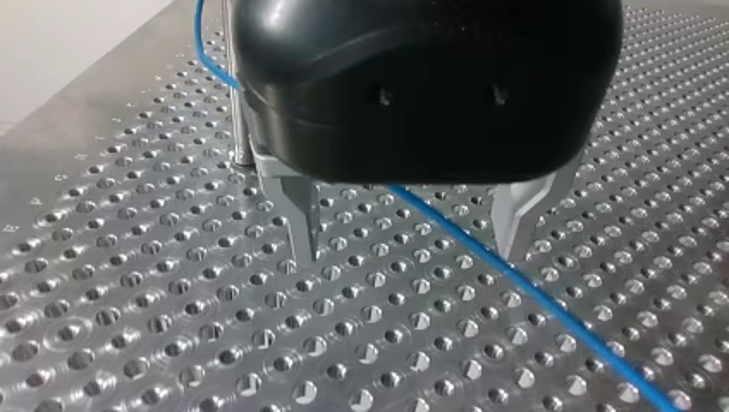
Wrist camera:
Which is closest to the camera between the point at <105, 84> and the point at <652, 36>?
the point at <105, 84>
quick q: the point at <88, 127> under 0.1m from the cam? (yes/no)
no
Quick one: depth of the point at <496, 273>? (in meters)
approx. 0.241m
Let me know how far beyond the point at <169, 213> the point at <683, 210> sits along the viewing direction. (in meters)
approx. 0.049m
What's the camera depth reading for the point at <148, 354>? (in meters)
approx. 0.190m
